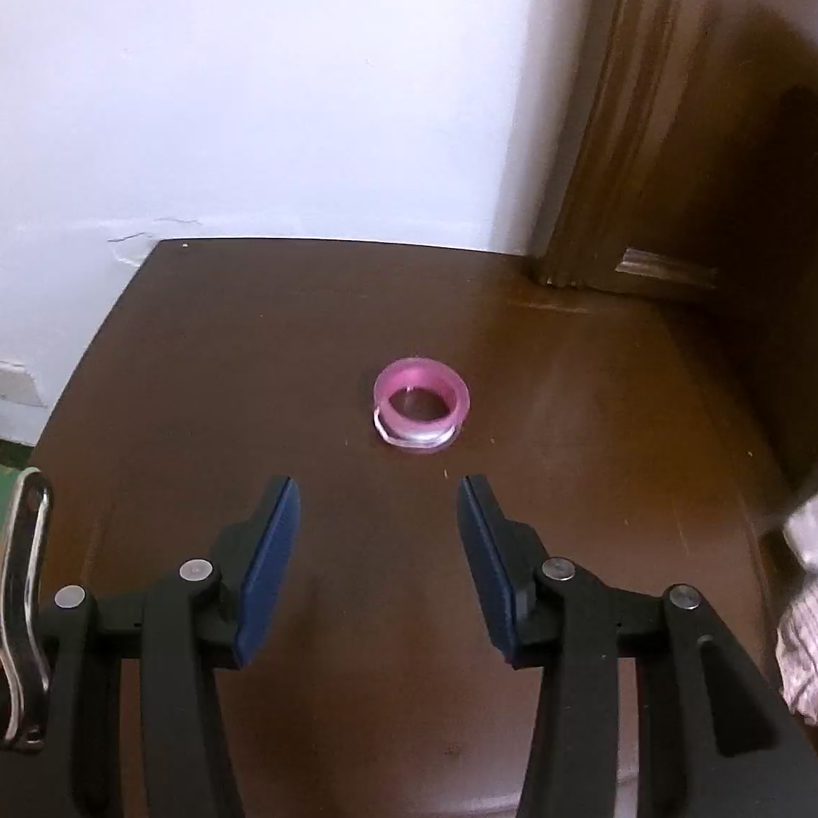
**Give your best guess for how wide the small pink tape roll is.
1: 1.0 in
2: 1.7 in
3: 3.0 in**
2

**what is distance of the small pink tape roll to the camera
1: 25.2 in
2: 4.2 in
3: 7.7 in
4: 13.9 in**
3

